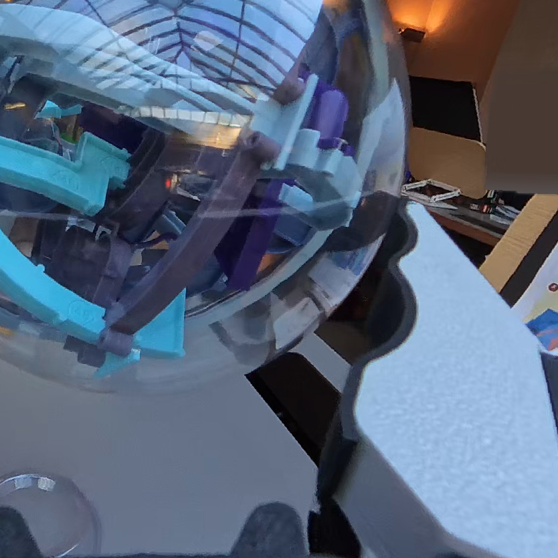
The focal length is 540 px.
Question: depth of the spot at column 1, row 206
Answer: Somewhere near 0.107 m.

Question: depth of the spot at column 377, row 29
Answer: Somewhere near 0.131 m.

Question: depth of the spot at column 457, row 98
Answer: Somewhere near 2.045 m.

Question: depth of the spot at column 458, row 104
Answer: Somewhere near 2.065 m.

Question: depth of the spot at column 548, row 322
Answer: Somewhere near 0.468 m.

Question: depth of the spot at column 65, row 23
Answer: Somewhere near 0.104 m.

